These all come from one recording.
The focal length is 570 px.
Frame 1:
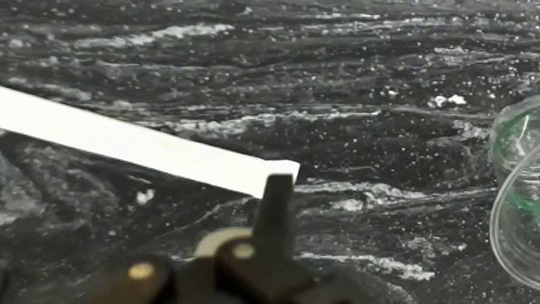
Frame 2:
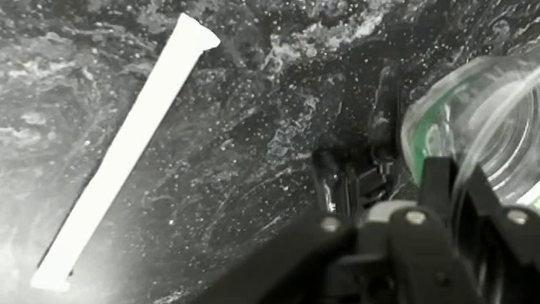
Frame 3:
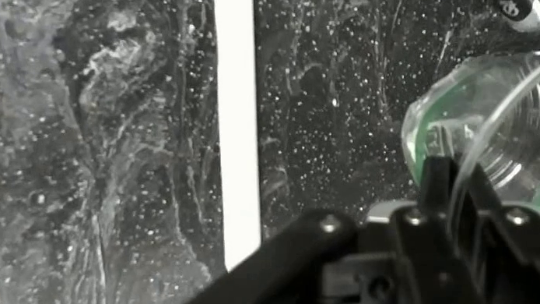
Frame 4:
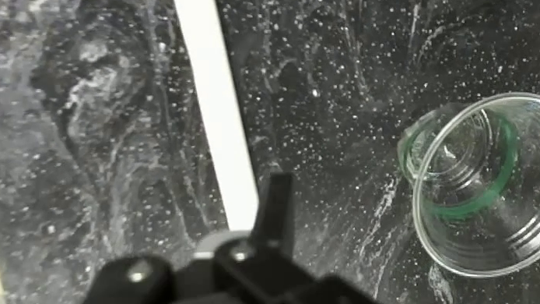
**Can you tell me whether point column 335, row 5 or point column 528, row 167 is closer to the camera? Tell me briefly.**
Should be point column 335, row 5.

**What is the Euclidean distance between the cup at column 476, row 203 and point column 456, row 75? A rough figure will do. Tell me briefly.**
Just about 9 cm.

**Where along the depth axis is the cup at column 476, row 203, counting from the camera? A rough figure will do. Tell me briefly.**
Estimated at 37 cm.

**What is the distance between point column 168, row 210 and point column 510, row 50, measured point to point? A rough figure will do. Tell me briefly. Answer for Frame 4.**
~22 cm

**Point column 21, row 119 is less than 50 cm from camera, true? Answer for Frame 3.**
yes

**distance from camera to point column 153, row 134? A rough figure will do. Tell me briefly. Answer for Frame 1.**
I'd estimate 29 cm.

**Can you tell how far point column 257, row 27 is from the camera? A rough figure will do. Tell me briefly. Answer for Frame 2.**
It's about 31 cm away.

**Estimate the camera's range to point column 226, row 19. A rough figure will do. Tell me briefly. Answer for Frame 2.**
31 cm, roughly.

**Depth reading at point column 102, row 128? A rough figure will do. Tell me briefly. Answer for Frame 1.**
Roughly 29 cm from the viewpoint.

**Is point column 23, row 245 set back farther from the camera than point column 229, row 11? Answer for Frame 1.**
yes

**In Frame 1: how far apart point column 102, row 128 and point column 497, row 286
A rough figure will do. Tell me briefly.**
Straight line: 27 cm.

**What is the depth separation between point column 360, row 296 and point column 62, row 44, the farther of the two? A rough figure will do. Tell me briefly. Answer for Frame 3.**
16 cm.

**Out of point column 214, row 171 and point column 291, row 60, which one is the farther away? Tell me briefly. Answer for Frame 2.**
Point column 214, row 171 sits farther back.

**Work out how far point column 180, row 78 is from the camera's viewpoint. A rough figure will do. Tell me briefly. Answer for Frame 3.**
Depth: 29 cm.

